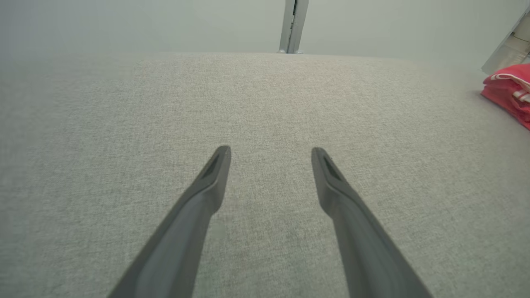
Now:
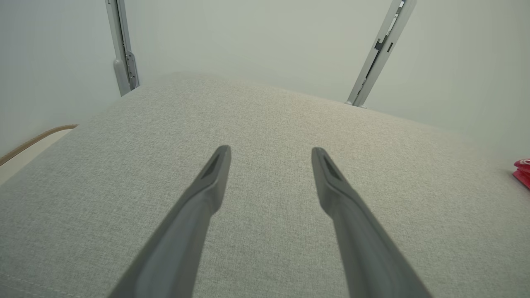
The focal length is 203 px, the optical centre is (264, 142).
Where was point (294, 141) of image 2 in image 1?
[191, 144]
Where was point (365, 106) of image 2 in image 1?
[301, 52]
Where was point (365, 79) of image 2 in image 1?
[292, 19]
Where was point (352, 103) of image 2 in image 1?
[286, 51]
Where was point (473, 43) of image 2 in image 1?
out of view
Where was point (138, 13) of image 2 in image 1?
out of view
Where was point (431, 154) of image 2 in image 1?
[396, 97]
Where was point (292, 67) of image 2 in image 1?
[199, 21]
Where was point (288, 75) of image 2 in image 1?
[198, 34]
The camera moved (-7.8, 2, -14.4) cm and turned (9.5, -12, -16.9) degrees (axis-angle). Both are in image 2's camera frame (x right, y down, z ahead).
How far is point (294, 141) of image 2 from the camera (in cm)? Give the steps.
Match in image 1: (191, 144)
Lens distortion: small
Without the rotation = (191, 144) rotated by (-9.5, 12, 16.9) degrees = (233, 162)
Parallax in x = 233 - 294 = -61 px
Pixels from centre = 233 - 264 = -31 px
Depth = (focal length * move right - pixels from centre * move ahead) / parallax = (203 * (-7.8) - (-31) * (-14.4)) / (-61) = (-1583.4 - 446.4) / (-61) = -2029.8 / (-61) = 33.3 cm
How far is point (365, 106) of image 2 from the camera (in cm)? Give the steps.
Match in image 1: (301, 52)
Lens distortion: small
Without the rotation = (301, 52) rotated by (-9.5, 12, 16.9) degrees = (364, 105)
Parallax in x = 364 - 365 = -1 px, too small to triangulate
Depth ≈ 89.7 cm
